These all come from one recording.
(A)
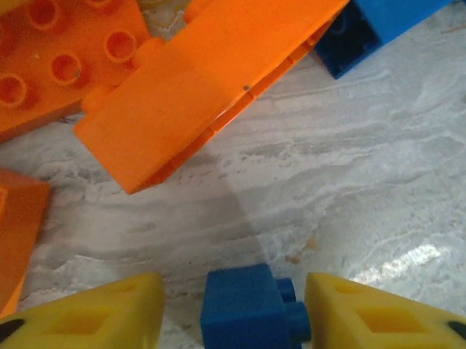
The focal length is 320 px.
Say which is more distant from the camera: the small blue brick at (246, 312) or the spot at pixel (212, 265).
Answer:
The spot at pixel (212, 265)
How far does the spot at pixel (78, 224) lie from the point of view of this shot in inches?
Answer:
3.9 inches
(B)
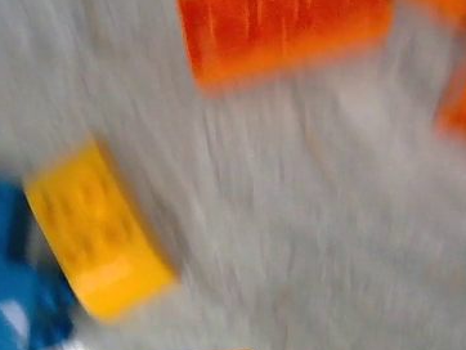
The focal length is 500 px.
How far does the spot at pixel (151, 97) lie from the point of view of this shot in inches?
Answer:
7.6 inches
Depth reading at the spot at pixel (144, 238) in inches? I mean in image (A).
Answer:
3.9 inches
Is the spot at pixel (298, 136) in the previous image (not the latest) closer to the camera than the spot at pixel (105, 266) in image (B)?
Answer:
Yes
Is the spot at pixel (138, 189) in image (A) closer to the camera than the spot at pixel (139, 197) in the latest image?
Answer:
Yes
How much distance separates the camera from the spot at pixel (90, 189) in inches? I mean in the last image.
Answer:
6.6 inches
